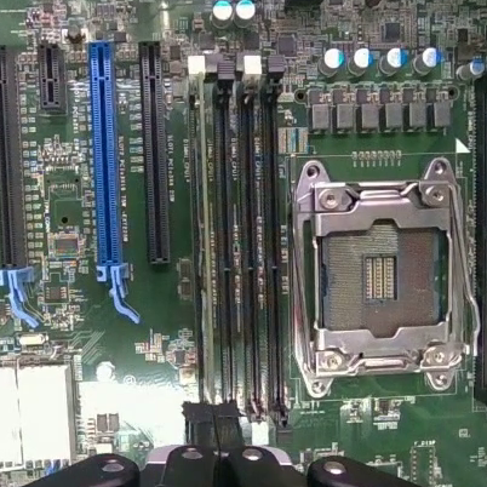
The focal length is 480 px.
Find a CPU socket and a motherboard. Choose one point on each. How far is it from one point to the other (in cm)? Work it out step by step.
CPU socket: pixel (380, 282), depth ≈ 20.8 cm
Motherboard: pixel (281, 198), depth ≈ 20.6 cm
Offset in the image plane ≈ 5.7 cm
Depth offset = 20.8 - 20.6 = 0.2 cm
Straight-line distance = sqrt(offset in the image plane^2 + depth offset^2) = sqrt(5.7^2 + 0.2^2) = 5.7 cm
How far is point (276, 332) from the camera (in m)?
0.209
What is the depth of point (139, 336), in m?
0.208
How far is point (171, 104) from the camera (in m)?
0.203
